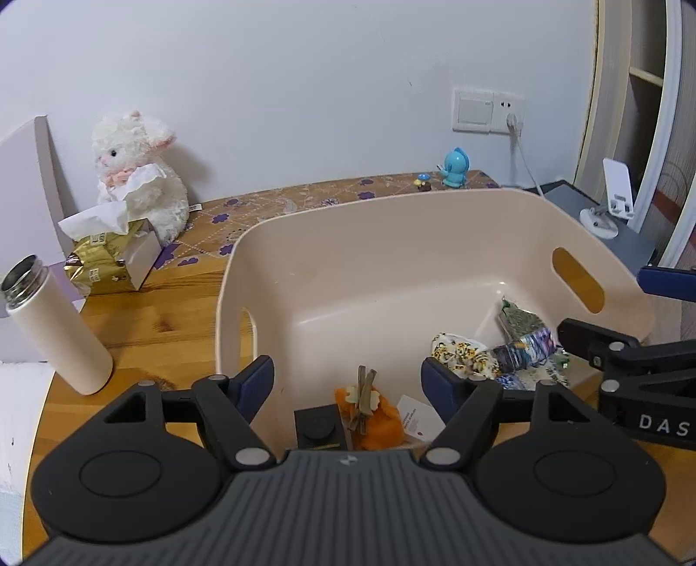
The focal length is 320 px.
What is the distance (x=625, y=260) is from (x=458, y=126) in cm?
42.2

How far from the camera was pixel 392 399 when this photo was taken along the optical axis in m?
0.264

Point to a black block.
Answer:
[319,428]

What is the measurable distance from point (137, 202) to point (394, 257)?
1.247 ft

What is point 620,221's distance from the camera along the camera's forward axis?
538 mm

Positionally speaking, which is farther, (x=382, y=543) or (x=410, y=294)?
(x=410, y=294)

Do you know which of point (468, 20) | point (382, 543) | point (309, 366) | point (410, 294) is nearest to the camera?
point (382, 543)

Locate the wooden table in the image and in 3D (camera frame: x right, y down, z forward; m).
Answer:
(144,322), at (-0.256, 0.046, 0.344)

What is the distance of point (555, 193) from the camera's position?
616 millimetres

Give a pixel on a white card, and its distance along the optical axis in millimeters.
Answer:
(417, 420), 245 millimeters

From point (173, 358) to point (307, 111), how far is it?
1.444 feet

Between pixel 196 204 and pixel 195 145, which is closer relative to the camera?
pixel 195 145

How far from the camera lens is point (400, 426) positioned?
0.226 m

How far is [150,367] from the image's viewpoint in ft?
0.966

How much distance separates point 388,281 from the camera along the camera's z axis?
1.091 ft

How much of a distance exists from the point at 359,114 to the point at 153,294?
0.445m

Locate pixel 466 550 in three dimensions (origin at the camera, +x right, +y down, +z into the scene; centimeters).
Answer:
(1.8, 4.0, 3.5)

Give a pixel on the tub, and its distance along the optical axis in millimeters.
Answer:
(391, 227), 296 millimeters

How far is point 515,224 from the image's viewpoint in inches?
12.12

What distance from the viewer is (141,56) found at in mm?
357

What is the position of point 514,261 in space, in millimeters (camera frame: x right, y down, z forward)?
(182, -26, 329)
